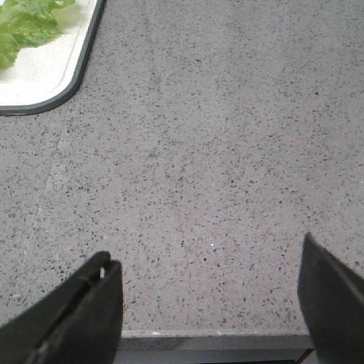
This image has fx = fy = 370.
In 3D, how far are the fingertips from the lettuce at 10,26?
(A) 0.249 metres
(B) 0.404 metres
B
